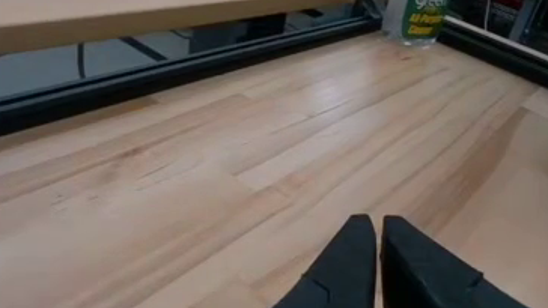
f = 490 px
<question>What distance is there between pixel 119,149 and pixel 125,263? [centimeters] Reply in plain English.</question>
<answer>Somewhere around 11.8 cm.</answer>
<question>Let me know the depth of pixel 85,209. [centimeters] Reply in plain English.</question>
<answer>Roughly 32.7 cm.</answer>
<question>Based on this photo, what's the distance between pixel 85,209 and pixel 243,217? [centimeters] Reply in plain English.</question>
<answer>Roughly 9.9 cm in a straight line.</answer>
